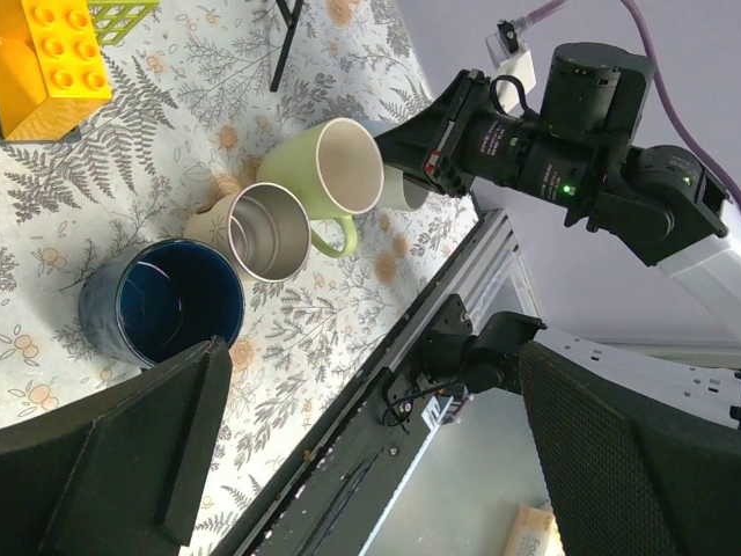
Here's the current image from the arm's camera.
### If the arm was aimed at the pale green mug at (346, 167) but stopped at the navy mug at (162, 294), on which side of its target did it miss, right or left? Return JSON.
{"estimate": "left"}

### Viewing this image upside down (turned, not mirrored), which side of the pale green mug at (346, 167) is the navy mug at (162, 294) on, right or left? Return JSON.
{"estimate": "right"}

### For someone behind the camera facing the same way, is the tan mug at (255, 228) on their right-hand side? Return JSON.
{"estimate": "no"}

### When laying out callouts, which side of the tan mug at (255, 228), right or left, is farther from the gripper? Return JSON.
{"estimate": "left"}

